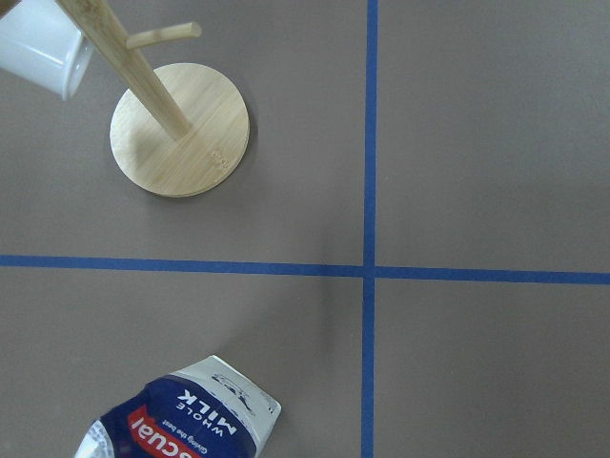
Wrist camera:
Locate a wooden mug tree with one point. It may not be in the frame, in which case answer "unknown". 178,130
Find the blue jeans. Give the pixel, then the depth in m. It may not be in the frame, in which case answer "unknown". unknown
